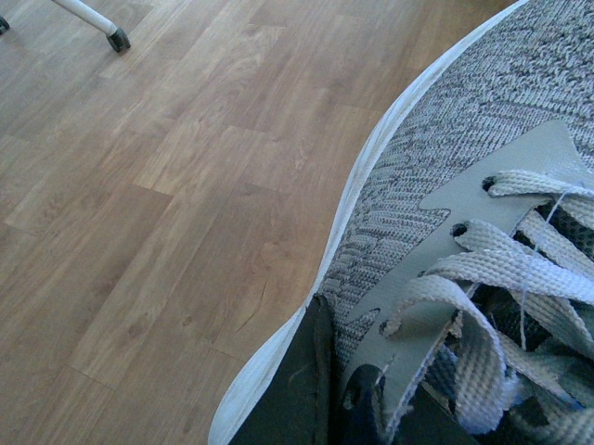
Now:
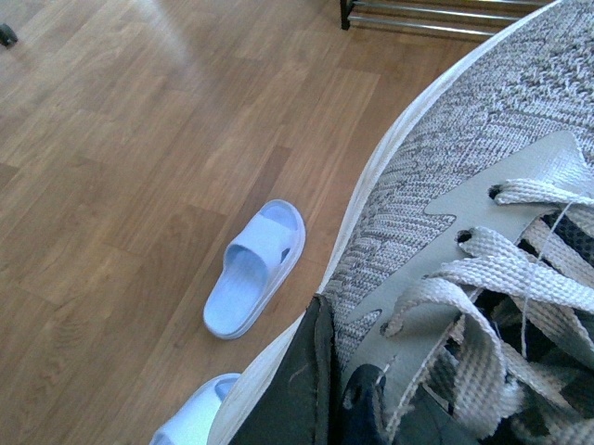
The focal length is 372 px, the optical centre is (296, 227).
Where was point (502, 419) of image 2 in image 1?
on the gripper
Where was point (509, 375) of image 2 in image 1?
on the gripper
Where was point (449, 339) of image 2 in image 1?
on the gripper
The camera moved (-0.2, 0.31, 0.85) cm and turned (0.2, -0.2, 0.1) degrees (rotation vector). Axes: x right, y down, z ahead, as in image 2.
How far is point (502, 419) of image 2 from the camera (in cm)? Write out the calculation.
Match in image 1: it moves with the camera, so can't triangulate
Depth by eye ≈ 7.2 cm
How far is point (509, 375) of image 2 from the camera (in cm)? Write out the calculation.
Match in image 1: it moves with the camera, so can't triangulate
Depth by eye ≈ 7.2 cm
